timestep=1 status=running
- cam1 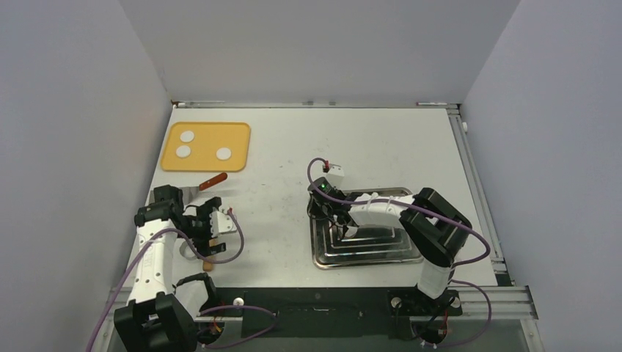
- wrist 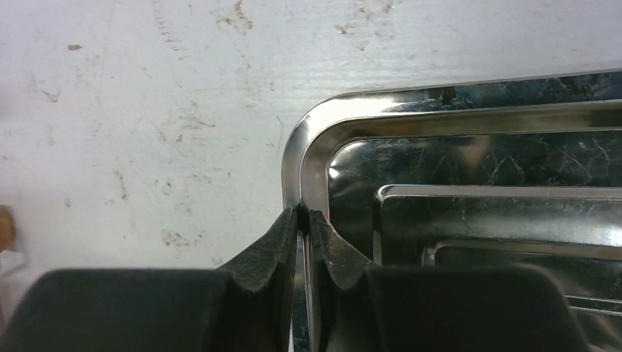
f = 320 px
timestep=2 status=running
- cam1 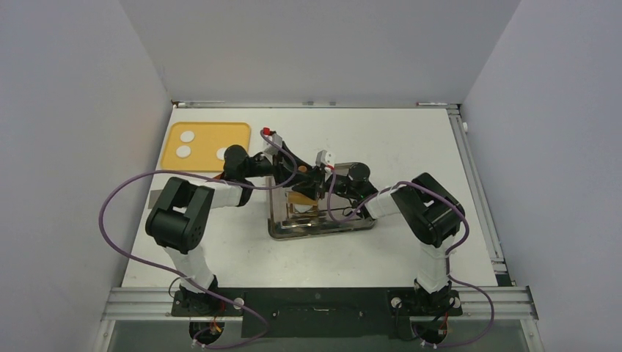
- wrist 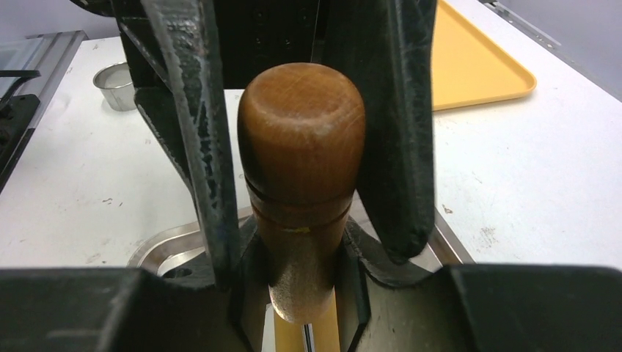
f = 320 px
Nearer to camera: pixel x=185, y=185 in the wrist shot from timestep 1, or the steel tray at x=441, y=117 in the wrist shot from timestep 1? Between pixel x=185, y=185 in the wrist shot from timestep 1 and the steel tray at x=441, y=117 in the wrist shot from timestep 1, the one more in the foreground is the steel tray at x=441, y=117 in the wrist shot from timestep 1.
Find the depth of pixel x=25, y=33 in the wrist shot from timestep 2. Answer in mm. The distance from the camera to pixel x=25, y=33 in the wrist shot from timestep 2 is 526 mm.
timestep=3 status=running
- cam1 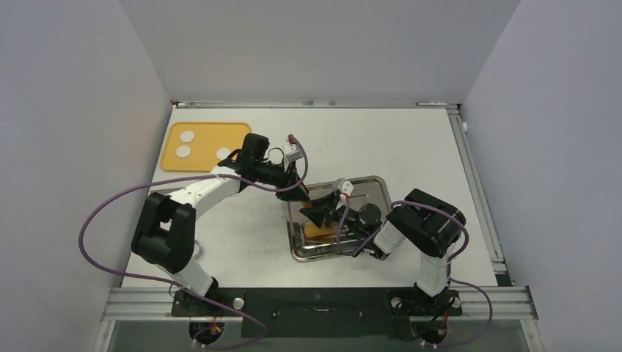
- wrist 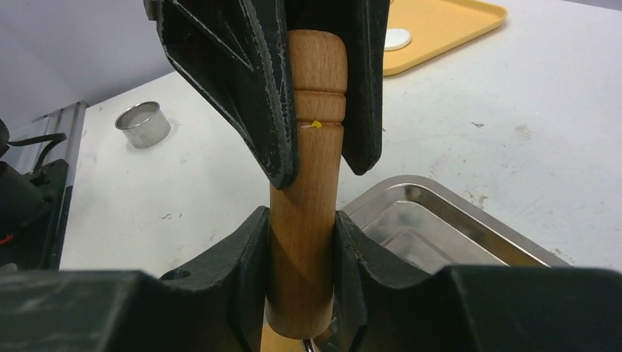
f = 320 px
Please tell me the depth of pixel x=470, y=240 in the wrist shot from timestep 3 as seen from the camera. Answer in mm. Measured from the camera, pixel x=470, y=240 in the wrist shot from timestep 3 is 227 mm away.
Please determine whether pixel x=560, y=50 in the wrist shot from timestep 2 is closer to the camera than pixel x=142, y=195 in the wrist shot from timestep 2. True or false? false
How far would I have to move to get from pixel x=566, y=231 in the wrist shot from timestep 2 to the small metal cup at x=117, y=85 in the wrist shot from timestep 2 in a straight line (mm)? The actual distance between pixel x=566, y=231 in the wrist shot from timestep 2 and the small metal cup at x=117, y=85 in the wrist shot from timestep 2 is close to 515 mm.
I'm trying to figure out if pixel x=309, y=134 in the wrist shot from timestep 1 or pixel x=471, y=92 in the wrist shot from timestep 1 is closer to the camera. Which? Out of pixel x=309, y=134 in the wrist shot from timestep 1 and pixel x=471, y=92 in the wrist shot from timestep 1, closest to the camera is pixel x=471, y=92 in the wrist shot from timestep 1.
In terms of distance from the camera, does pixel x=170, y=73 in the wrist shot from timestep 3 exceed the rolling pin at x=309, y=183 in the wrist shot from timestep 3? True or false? true
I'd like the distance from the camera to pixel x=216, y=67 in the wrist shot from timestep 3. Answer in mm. The camera sees pixel x=216, y=67 in the wrist shot from timestep 3 at a depth of 118 mm.
